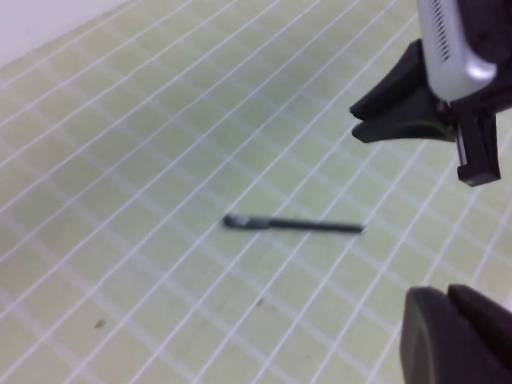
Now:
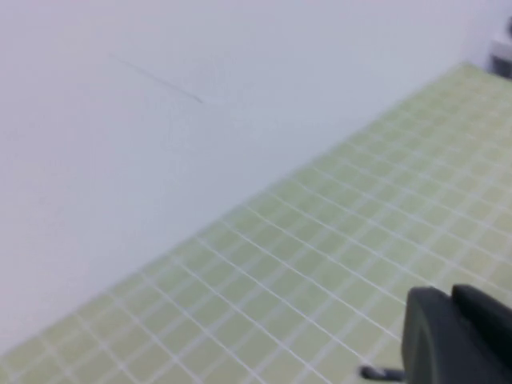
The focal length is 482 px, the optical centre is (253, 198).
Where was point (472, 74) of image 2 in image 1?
out of view
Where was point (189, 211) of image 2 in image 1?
[17, 28]
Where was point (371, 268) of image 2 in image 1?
[246, 112]
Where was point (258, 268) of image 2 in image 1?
[115, 108]
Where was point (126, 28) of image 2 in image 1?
out of view
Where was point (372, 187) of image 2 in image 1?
[251, 17]
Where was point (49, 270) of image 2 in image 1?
out of view
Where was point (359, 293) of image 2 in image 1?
[232, 139]
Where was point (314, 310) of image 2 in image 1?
[182, 157]
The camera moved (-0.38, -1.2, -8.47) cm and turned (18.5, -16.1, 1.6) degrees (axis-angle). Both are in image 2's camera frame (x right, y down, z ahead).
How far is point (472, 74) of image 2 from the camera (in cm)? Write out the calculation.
In image 1: out of view, so can't triangulate
Depth ≈ 103.0 cm
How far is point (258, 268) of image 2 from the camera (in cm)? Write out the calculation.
In image 1: (115, 108)
Lens distortion: small
With the camera's turn undone = (115, 108) rotated by (-18.5, 16.1, -1.6) degrees = (255, 268)
Disparity in x = 255 − 258 = -3 px, too small to triangulate
Depth ≈ 64.6 cm
